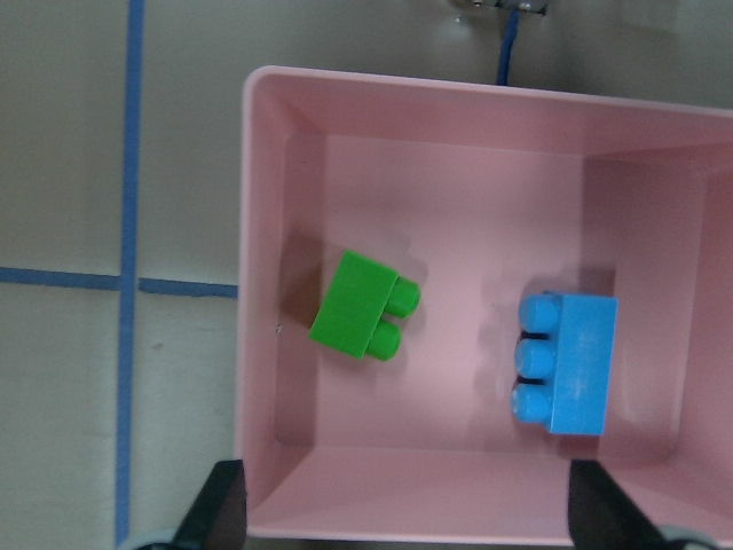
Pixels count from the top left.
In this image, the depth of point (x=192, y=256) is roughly 14 inches.
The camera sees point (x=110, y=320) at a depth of 14 inches.
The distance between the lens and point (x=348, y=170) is 14 inches.
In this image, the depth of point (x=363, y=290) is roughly 13 inches.
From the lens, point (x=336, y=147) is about 14 inches away.
